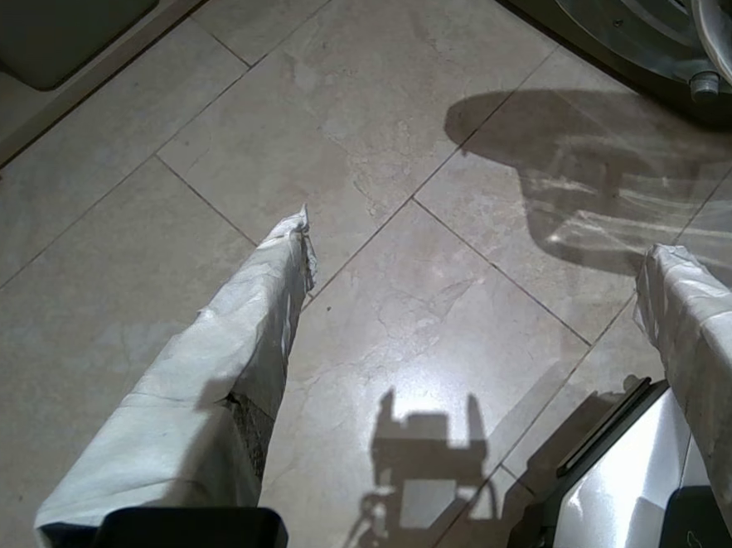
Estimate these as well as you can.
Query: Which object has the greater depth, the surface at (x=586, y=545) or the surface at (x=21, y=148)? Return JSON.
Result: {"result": "surface at (x=21, y=148)"}
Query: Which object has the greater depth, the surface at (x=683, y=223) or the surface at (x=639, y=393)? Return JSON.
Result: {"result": "surface at (x=683, y=223)"}
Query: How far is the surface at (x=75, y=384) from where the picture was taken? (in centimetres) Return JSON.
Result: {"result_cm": 80.2}
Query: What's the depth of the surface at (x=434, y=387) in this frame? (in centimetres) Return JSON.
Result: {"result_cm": 74.7}
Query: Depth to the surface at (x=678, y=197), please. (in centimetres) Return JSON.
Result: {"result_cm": 78.5}
